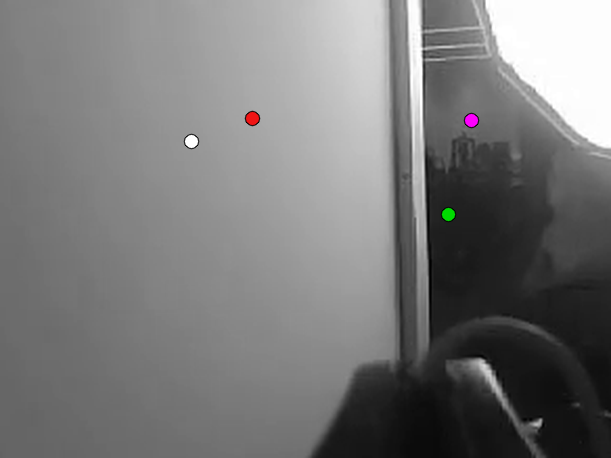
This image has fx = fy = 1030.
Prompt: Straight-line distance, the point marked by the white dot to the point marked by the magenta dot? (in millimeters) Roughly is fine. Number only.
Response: 2637

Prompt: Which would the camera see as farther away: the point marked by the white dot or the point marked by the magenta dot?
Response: point marked by the magenta dot

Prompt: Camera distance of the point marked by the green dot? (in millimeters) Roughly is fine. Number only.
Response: 3519

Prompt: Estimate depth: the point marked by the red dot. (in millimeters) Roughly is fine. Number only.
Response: 1041

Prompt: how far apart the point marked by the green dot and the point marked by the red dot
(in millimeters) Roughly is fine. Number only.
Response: 2538

